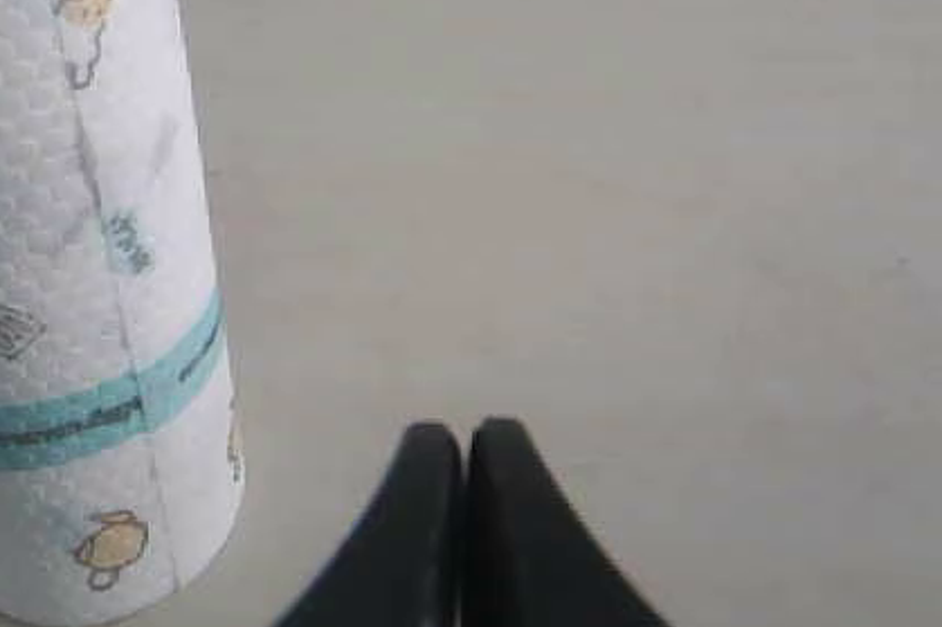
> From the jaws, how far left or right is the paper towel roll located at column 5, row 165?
left: 9.1 centimetres
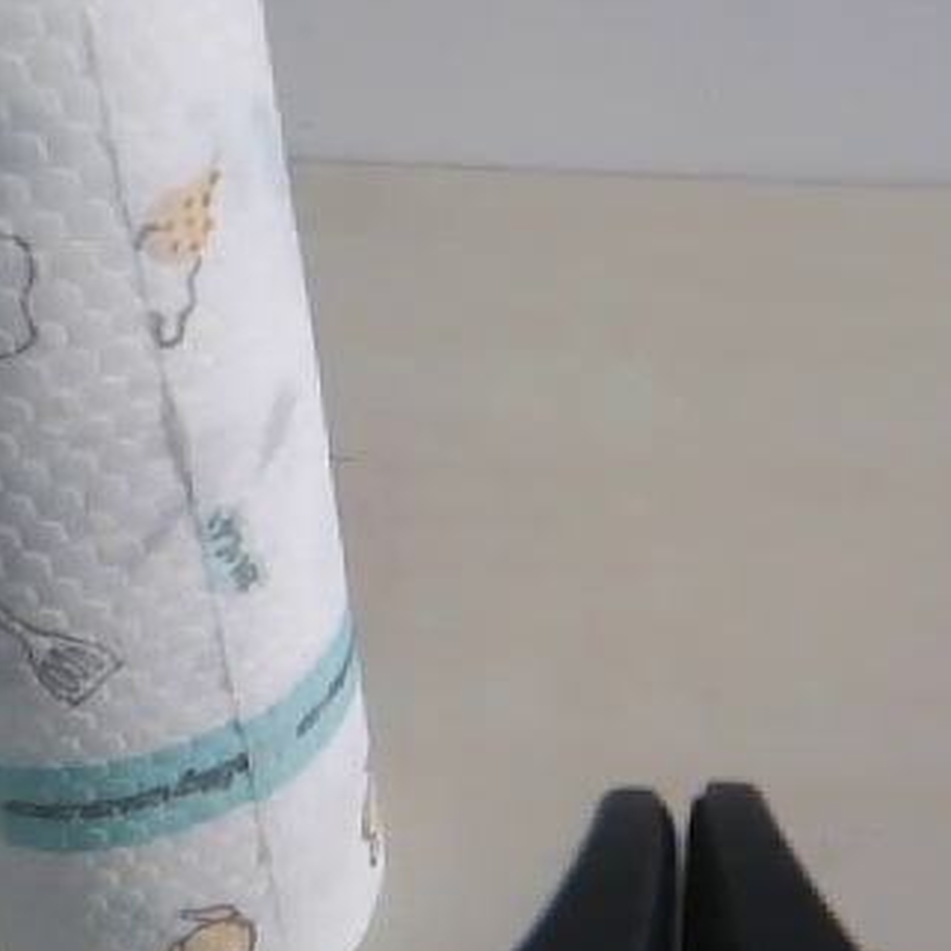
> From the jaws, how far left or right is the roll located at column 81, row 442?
left: 9.0 centimetres
